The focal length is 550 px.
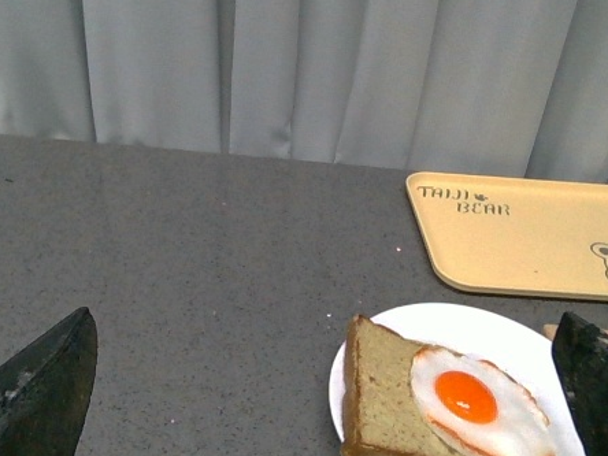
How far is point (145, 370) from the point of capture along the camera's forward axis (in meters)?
0.41

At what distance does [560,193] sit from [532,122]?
0.345 feet

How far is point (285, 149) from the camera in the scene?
2.436 feet

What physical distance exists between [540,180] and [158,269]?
50.3 cm

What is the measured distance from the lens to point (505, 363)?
0.44 meters

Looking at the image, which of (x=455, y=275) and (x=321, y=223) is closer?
(x=455, y=275)

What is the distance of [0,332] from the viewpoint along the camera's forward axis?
433 millimetres

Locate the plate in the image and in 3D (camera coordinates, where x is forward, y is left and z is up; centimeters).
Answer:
[477, 323], at (46.7, -14.5, -8.0)

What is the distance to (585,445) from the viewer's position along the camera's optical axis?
0.09m

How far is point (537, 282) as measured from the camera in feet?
1.84

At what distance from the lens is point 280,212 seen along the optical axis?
630 millimetres

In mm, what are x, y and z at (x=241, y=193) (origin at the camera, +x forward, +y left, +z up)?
(663, 76, 42)

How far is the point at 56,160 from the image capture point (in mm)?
692

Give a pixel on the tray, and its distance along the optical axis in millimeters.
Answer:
(545, 240), 631 millimeters

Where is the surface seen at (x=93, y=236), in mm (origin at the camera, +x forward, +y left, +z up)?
(560, 220, -9)

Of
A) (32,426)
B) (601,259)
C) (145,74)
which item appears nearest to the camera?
(32,426)

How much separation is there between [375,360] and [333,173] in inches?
14.85

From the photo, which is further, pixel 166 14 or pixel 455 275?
pixel 166 14

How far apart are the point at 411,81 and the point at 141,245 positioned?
0.38 metres

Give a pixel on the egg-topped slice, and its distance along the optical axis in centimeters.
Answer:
(393, 404), 36.4 centimeters
